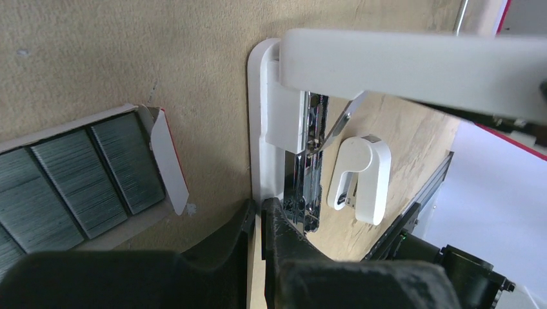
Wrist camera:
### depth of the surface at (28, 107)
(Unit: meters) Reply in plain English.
It's roughly 0.071 m from the lens.

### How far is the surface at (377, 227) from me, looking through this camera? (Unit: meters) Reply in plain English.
About 0.377 m from the camera.

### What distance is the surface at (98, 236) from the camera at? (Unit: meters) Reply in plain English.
That's 0.089 m.

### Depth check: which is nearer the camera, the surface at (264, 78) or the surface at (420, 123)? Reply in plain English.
The nearer one is the surface at (264, 78).

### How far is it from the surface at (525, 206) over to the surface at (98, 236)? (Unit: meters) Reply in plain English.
roughly 0.734 m

